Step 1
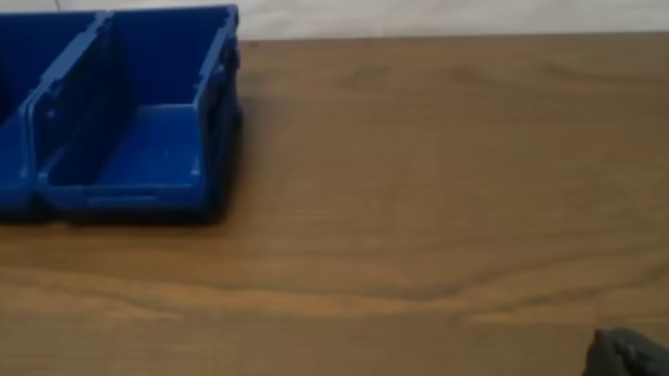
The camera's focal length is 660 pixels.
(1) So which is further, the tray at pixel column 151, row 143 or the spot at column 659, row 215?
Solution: The tray at pixel column 151, row 143 lies farther out.
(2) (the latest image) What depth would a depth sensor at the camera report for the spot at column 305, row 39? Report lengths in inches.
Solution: Roughly 23.6 in from the viewpoint.
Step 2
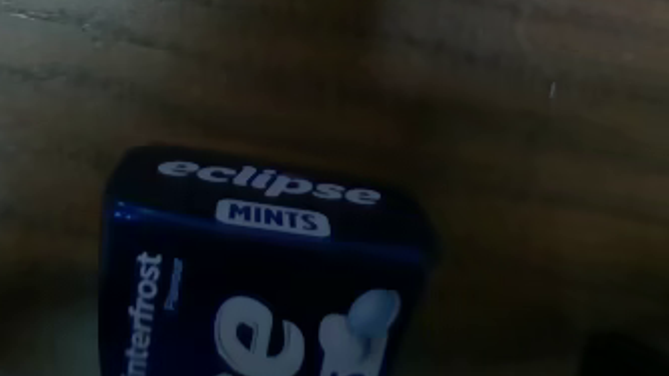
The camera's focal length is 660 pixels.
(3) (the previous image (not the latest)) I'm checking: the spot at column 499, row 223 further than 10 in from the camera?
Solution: yes
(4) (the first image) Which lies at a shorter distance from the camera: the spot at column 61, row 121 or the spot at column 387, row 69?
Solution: The spot at column 61, row 121 sits closer.
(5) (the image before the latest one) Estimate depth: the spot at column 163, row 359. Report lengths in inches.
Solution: Estimated at 12.2 in.
